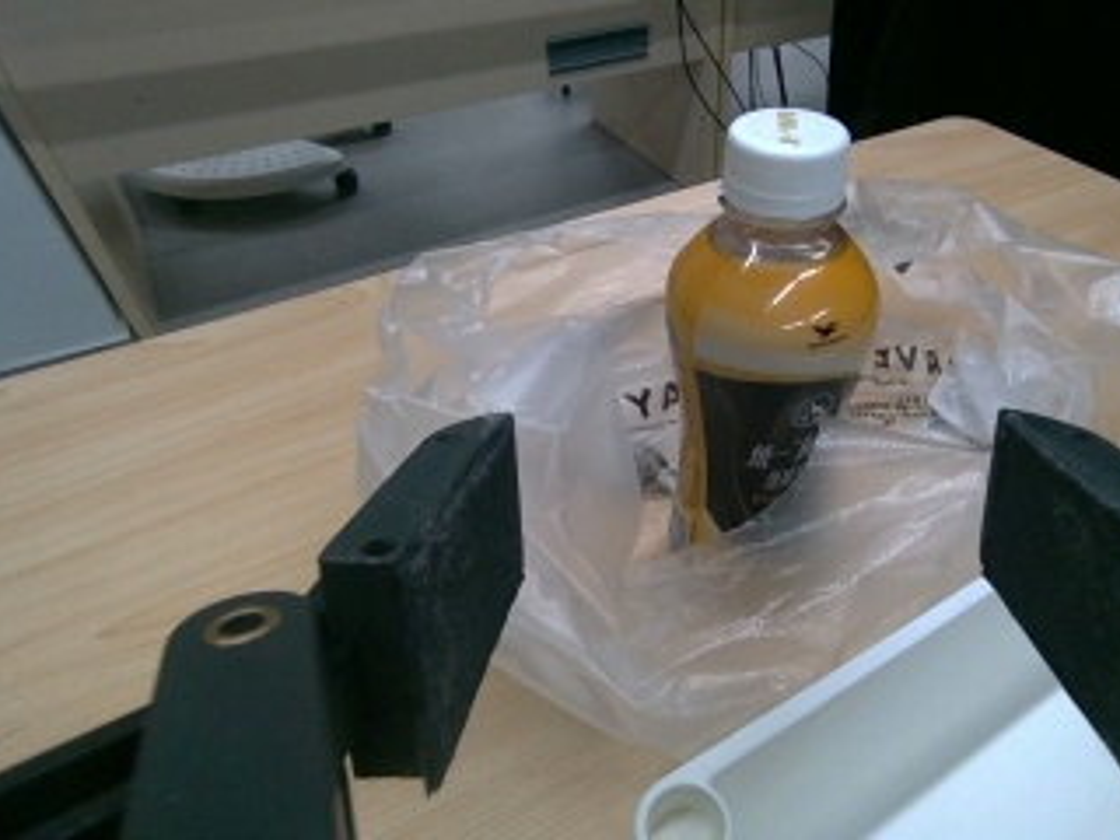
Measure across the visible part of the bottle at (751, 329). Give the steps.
Physical size ≈ 5.4 cm
Edges: (670, 329), (873, 329)
Size in the image = 873 - 670 = 203 px
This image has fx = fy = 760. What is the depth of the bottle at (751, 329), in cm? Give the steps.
Distance from the camera = focal length × physical size / size in the image = 760 × 5.4 / 203 = 20.2 cm
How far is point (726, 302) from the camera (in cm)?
19.1
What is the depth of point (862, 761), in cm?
19.4
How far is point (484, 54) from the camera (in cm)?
133.1
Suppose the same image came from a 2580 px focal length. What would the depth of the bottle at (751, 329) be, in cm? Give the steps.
Distance from the camera = focal length × physical size / size in the image = 2580 × 5.4 / 203 = 68.6 cm
